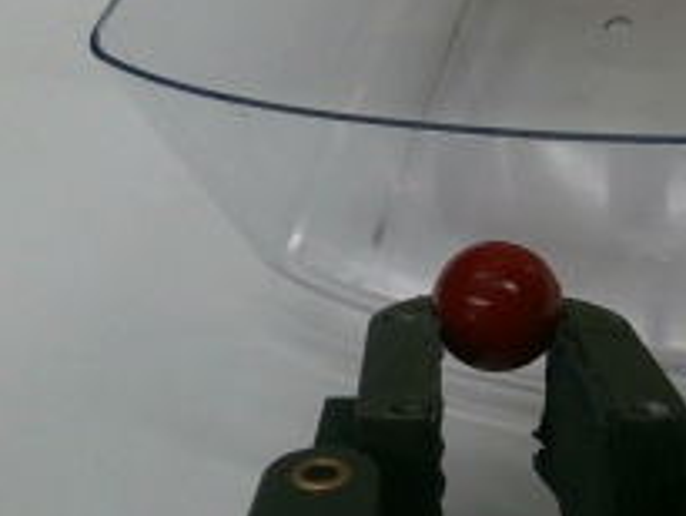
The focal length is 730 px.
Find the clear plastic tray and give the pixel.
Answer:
[597, 165]

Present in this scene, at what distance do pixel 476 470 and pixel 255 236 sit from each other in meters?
0.076

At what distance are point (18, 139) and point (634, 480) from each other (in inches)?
8.66

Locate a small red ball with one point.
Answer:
[496, 303]

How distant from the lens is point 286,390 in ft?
0.501

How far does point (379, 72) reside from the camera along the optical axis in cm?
20.6

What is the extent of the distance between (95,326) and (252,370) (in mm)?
46

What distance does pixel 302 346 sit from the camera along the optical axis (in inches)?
6.22

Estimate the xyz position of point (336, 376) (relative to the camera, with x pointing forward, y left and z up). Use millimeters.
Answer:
(151, 1, -25)

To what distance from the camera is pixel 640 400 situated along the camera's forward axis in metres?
0.069

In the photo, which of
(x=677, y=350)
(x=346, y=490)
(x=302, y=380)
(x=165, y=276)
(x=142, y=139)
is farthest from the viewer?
(x=142, y=139)

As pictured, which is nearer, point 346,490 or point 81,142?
point 346,490

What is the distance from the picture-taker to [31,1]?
288 millimetres

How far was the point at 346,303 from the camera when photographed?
161 millimetres

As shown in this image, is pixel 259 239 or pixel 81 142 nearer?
pixel 259 239

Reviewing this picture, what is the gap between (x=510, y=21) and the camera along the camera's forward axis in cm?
20.0

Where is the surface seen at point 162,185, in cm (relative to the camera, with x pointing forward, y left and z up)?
(20.4, 4.7, 1.9)

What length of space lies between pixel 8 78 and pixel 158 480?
16.9 centimetres

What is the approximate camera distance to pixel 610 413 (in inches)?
2.68
